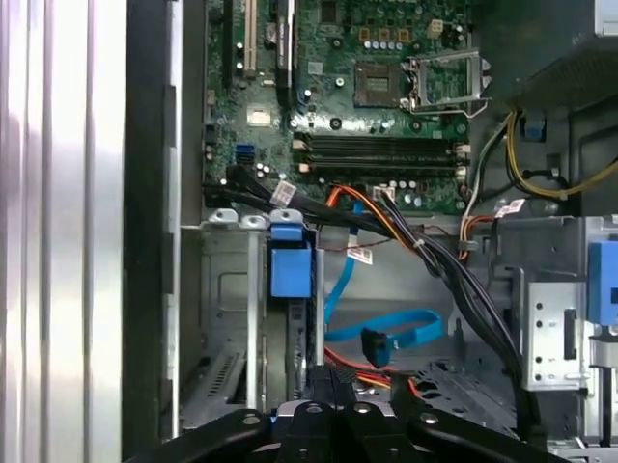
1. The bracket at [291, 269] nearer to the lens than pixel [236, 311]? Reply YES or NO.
YES.
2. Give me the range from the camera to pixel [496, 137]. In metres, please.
0.350 m.
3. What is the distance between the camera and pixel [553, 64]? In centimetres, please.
25.4 cm.
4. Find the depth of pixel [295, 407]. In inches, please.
4.8 in.
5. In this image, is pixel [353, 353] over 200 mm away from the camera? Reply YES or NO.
YES.
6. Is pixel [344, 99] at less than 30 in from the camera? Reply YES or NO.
YES.
